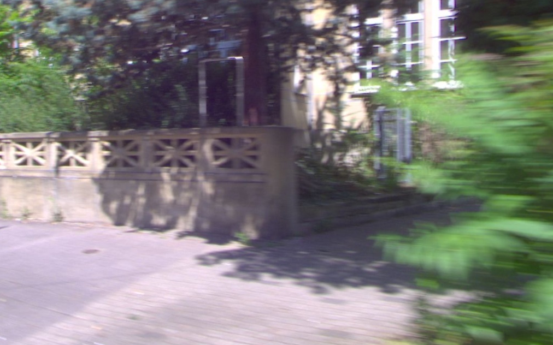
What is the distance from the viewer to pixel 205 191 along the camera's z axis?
725 centimetres

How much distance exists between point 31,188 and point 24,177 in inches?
8.6

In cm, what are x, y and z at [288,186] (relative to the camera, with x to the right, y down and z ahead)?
(13, 17, 695)

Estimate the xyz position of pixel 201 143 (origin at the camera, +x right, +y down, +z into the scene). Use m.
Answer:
(-1.02, -0.38, 7.23)

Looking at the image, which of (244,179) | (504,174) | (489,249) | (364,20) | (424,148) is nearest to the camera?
(504,174)

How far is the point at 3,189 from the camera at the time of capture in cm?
851

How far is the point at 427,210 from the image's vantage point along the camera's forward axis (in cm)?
919

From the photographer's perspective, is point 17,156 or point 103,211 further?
point 17,156

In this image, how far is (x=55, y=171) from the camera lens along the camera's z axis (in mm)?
8108

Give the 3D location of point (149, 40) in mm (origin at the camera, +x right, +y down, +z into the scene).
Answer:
(-1853, -1865, 7596)

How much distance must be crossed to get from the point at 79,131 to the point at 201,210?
2335mm

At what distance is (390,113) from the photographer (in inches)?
485

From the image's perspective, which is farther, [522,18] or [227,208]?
[227,208]

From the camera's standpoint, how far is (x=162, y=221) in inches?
295

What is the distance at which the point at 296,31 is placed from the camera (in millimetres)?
8095

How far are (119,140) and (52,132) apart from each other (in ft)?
4.19

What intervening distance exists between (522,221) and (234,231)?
16.7 feet

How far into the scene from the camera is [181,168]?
737cm

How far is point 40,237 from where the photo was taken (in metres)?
7.01

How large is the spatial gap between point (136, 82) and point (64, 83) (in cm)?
159

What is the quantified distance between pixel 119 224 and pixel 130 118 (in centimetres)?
159

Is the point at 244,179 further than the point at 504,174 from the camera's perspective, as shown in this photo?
Yes

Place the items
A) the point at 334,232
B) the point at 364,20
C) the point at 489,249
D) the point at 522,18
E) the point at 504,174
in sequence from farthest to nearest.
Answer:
the point at 364,20
the point at 334,232
the point at 489,249
the point at 522,18
the point at 504,174
